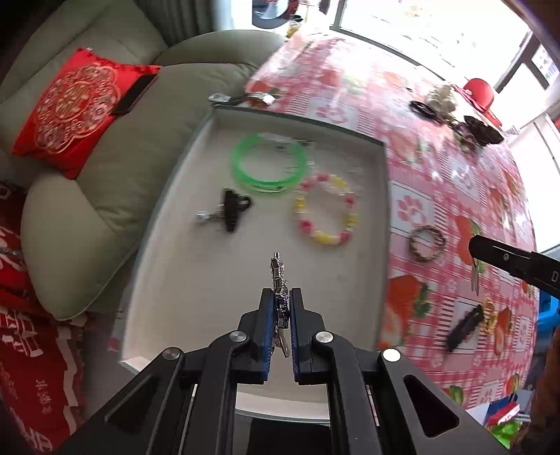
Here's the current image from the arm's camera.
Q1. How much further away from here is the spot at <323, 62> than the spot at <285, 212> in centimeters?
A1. 12.3

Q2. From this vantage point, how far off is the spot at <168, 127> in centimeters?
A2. 36.4

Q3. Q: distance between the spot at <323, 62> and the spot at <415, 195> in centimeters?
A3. 34.0

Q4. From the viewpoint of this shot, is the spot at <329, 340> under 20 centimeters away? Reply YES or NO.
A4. YES

